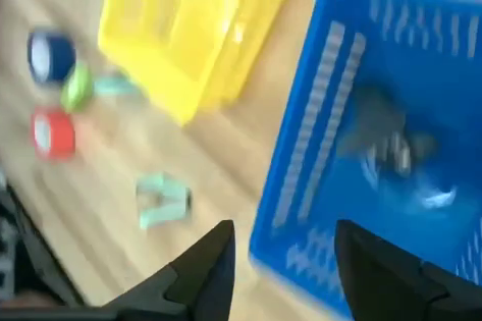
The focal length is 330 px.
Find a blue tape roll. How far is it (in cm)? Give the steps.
Location: (51, 50)
Endpoints: (51, 31), (51, 83)
Apparent size = 83 - 31 = 52 px
Real size ~ 5.6 cm
Depth = focal length * real size / apparent size = 330 * 5.6 / 52 = 35.5 cm
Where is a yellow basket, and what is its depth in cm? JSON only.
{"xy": [184, 44], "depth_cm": 26.8}
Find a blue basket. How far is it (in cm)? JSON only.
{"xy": [481, 65], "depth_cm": 16.2}
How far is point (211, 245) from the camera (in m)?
0.085
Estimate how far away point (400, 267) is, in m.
0.072
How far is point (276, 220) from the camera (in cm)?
19.9
